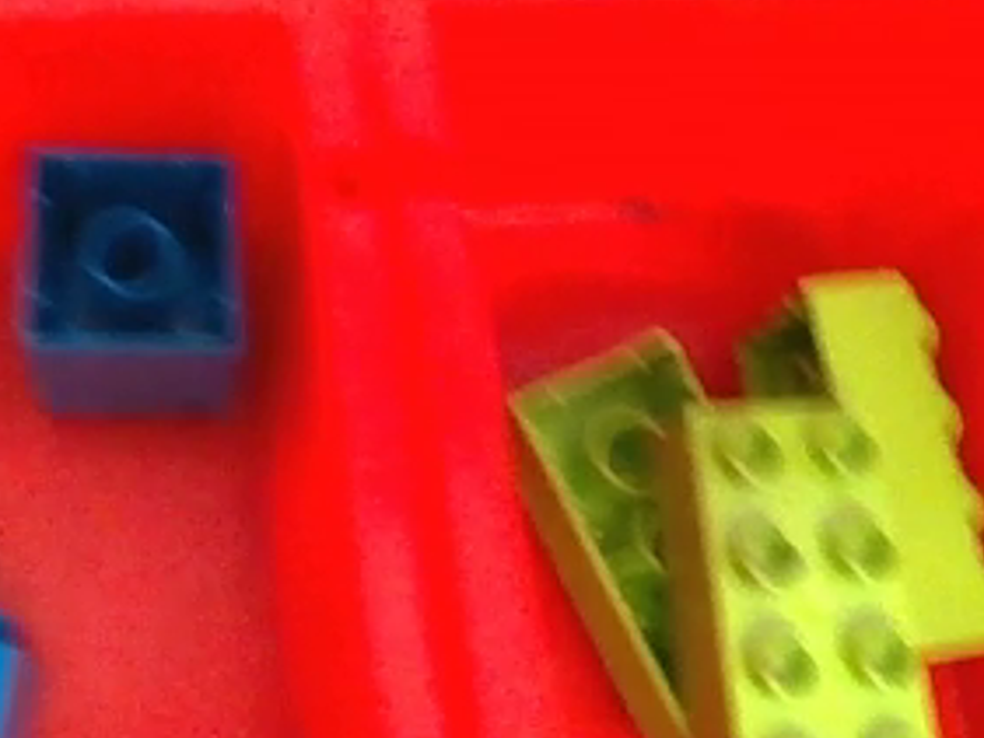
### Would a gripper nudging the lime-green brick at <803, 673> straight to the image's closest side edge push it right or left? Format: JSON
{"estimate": "right"}

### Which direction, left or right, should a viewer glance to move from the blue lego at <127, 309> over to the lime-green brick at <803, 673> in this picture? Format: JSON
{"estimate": "right"}

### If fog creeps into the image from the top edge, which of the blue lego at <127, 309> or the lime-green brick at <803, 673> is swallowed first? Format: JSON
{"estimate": "the blue lego"}

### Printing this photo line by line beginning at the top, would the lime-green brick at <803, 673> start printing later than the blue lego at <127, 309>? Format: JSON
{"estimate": "yes"}

